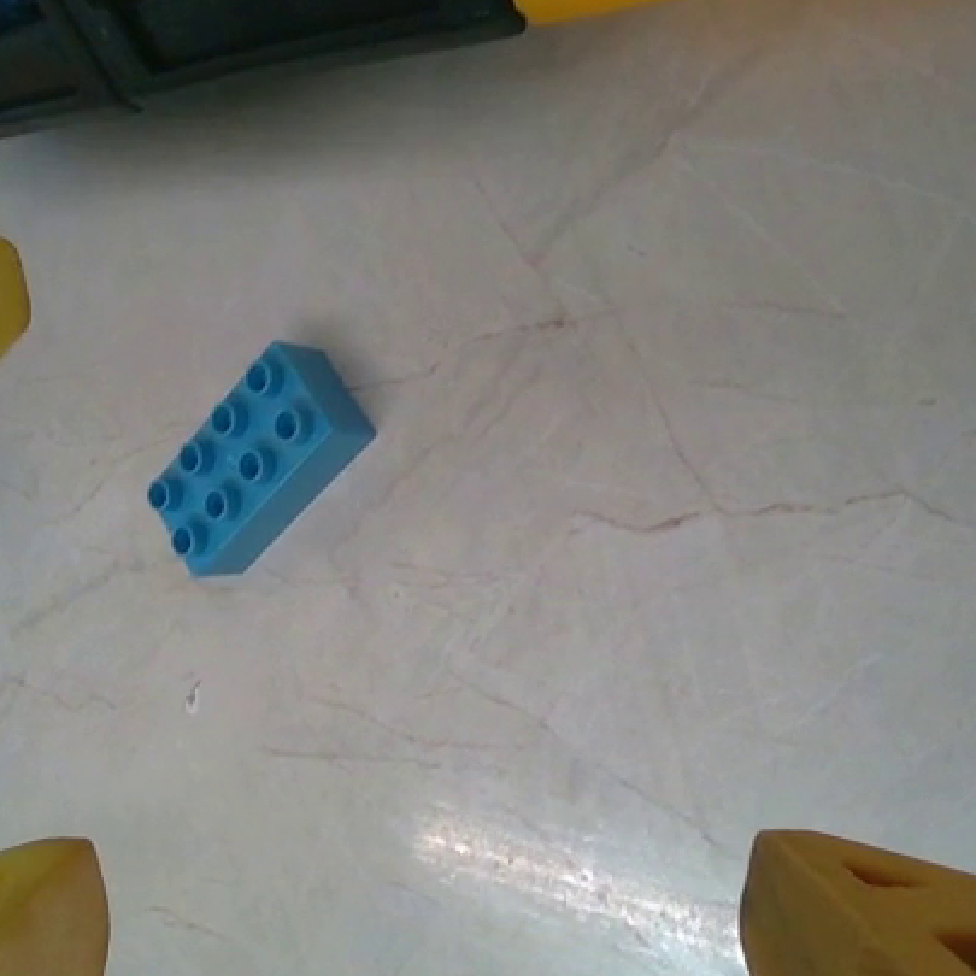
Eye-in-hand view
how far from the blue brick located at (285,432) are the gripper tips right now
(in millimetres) roughly 164mm
